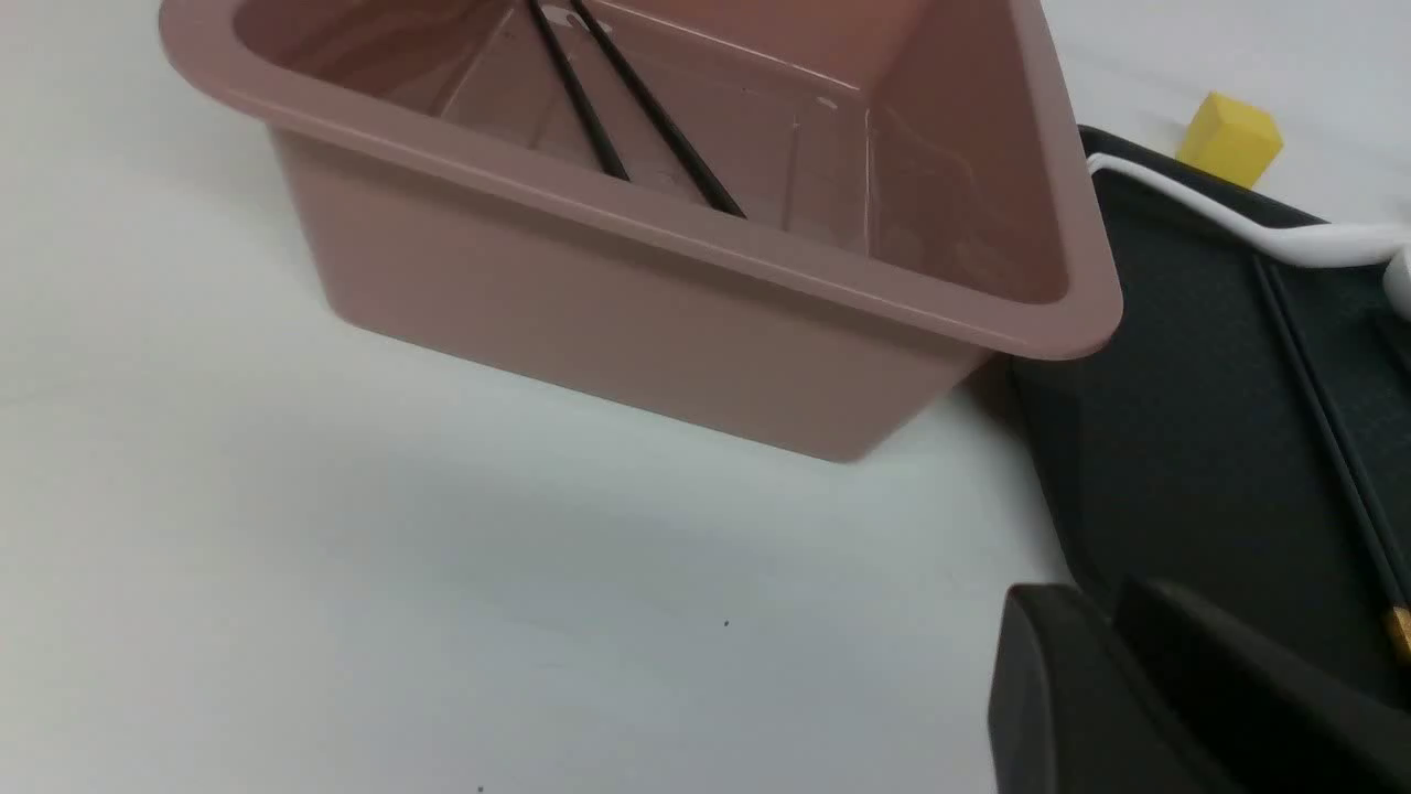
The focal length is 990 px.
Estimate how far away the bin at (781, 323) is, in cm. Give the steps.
Actual size ≈ 20.6 cm
Opposite edges: (305, 229), (1102, 229)
Size in the image = 1102 - 305 = 797 px
Distance from the camera = focal length · actual size / size in the image = 990 · 20.6 / 797 = 25.6 cm
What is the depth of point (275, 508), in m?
0.237
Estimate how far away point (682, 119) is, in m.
0.409
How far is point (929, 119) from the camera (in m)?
0.393
